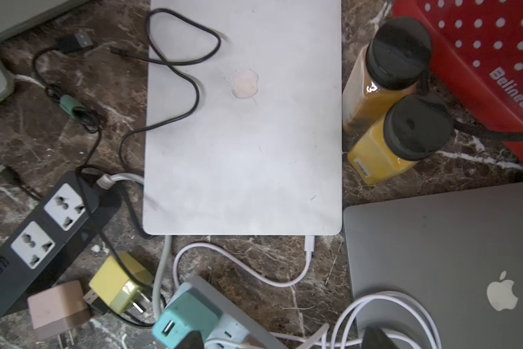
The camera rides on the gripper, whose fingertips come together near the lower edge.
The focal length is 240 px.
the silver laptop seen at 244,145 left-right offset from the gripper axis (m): left by 0.04
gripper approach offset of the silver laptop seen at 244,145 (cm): 19
